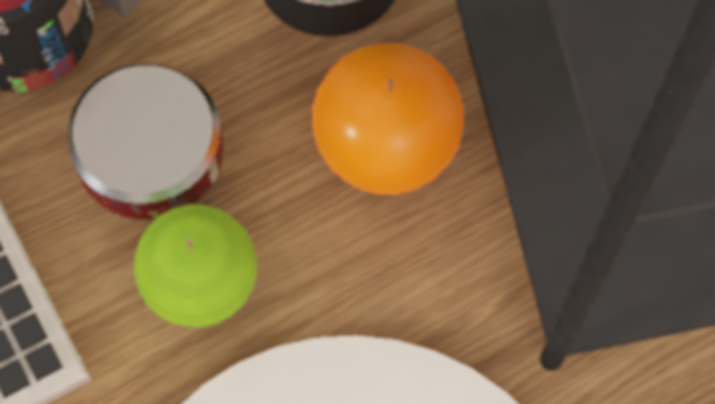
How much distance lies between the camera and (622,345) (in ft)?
2.771

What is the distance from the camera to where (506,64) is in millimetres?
895

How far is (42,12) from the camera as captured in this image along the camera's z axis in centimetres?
82.3

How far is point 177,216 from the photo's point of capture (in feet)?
2.659
